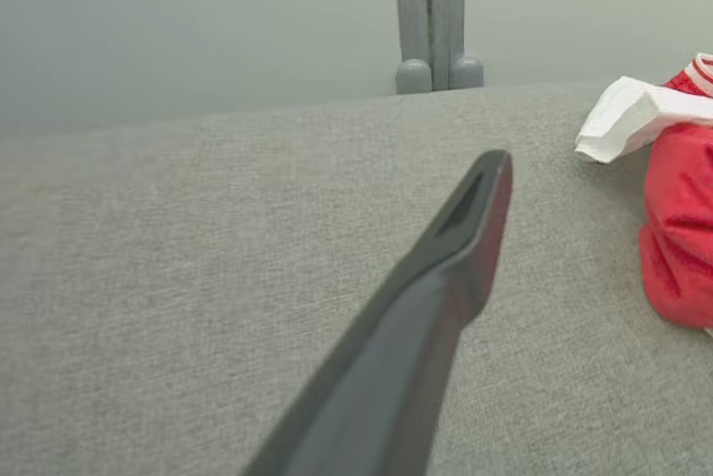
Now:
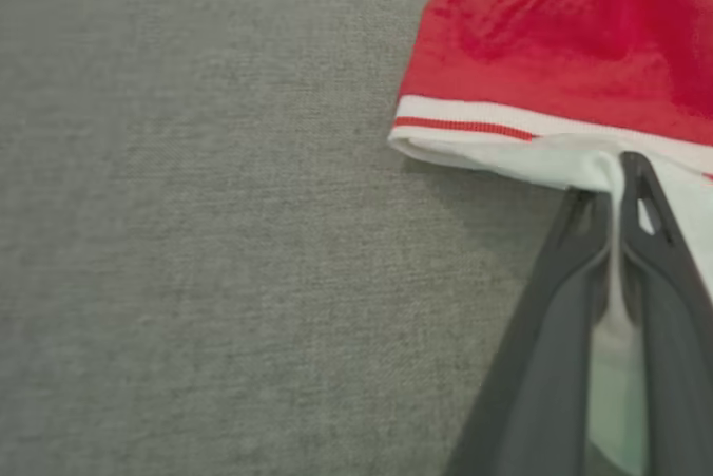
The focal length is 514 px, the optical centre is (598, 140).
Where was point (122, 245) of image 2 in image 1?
out of view
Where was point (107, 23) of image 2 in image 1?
out of view
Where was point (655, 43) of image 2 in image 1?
hidden
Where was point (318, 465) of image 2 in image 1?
out of view
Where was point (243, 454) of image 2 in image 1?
out of view
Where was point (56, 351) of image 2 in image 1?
out of view
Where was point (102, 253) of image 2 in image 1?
out of view
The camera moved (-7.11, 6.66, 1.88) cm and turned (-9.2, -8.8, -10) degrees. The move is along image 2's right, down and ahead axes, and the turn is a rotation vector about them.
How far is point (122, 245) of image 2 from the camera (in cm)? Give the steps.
Match in image 1: out of view, so can't triangulate
Estimated depth ≈ 11.9 cm
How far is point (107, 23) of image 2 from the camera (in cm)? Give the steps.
Match in image 1: out of view, so can't triangulate
Estimated depth ≈ 16.4 cm
